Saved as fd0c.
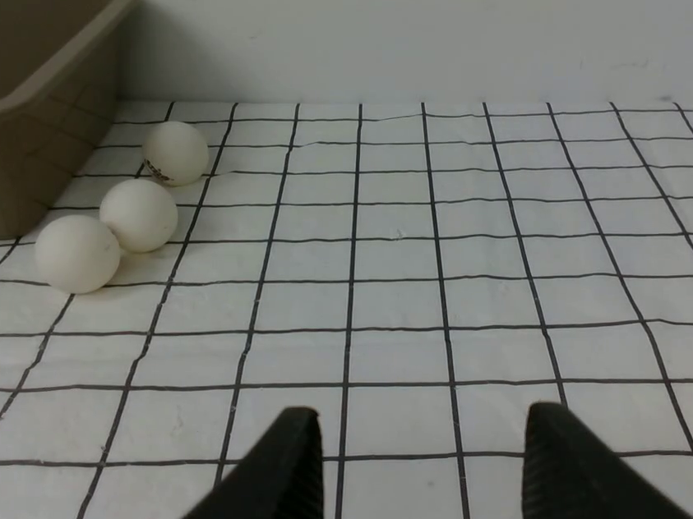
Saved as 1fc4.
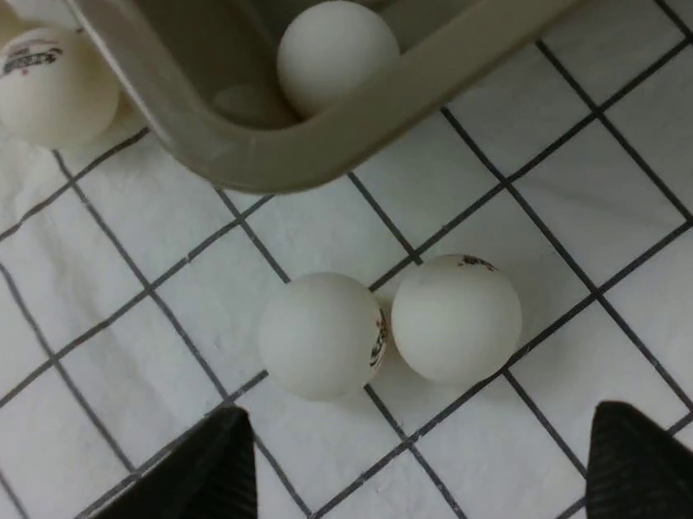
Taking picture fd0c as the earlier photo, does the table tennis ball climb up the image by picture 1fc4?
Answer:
no
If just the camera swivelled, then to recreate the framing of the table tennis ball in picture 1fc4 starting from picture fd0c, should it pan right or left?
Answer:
left
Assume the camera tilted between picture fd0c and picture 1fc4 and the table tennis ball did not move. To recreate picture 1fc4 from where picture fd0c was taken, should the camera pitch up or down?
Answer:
up
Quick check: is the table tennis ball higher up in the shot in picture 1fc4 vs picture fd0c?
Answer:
no
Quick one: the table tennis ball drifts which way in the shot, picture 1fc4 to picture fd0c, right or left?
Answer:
left
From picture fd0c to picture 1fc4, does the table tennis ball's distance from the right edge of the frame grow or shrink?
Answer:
shrink
